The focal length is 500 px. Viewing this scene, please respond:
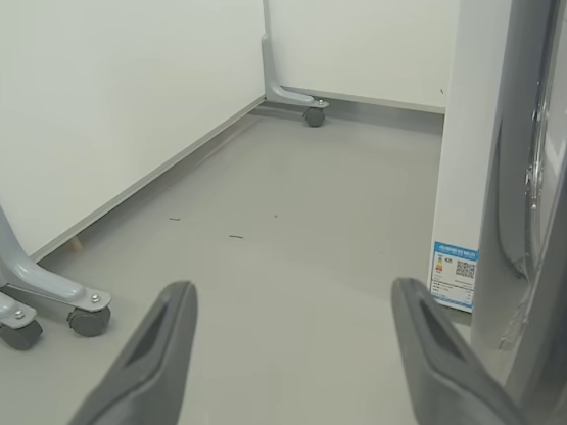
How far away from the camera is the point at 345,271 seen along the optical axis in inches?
32.61

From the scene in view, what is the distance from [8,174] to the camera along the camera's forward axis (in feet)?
2.653

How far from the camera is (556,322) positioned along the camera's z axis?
0.479ft

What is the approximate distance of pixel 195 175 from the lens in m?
1.152

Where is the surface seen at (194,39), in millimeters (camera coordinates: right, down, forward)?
(-197, -389, 1135)

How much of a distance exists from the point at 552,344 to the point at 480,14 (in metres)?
0.483

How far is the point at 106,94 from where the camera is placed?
3.140 ft

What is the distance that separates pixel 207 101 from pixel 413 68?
1.656 feet

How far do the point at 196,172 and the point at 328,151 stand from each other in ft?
1.067

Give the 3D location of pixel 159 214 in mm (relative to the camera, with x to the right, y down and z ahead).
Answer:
(-249, 4, 1015)

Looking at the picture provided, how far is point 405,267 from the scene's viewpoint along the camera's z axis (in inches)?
32.75

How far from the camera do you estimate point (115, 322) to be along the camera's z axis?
74.2 centimetres

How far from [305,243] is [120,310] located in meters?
0.344

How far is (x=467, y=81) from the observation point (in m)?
0.583

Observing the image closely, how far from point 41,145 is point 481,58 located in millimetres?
703

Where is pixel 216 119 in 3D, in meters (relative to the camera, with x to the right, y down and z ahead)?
(-0.166, -0.235, 1.267)

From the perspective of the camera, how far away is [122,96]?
987mm

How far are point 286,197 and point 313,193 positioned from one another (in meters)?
0.060
